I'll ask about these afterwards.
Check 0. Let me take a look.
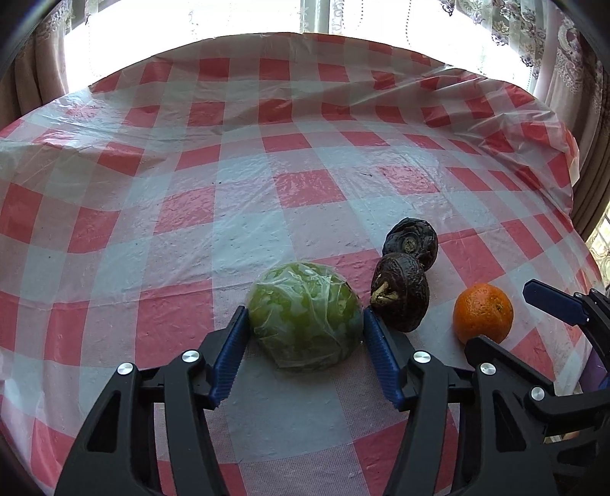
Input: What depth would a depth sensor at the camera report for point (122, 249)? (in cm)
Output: around 15.7 cm
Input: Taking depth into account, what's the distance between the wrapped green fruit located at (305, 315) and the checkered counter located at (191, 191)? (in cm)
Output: around 18.1 cm
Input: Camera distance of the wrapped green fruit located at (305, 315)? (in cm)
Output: around 9.7 cm
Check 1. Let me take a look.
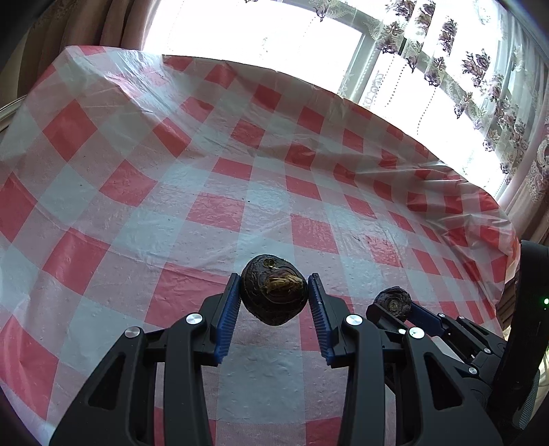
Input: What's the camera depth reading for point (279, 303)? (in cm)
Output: around 10.5 cm
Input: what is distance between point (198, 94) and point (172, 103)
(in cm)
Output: around 7.8 cm
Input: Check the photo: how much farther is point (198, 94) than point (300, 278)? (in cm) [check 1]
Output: around 22.5 cm
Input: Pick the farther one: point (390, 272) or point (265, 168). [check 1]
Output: point (265, 168)
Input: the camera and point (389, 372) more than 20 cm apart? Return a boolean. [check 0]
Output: false
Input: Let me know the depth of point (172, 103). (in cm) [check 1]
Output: around 28.2 cm
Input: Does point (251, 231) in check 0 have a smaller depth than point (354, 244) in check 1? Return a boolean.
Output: true
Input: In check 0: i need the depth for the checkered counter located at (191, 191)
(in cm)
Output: around 20.7 cm
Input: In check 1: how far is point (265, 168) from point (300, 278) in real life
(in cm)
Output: around 26.7 cm
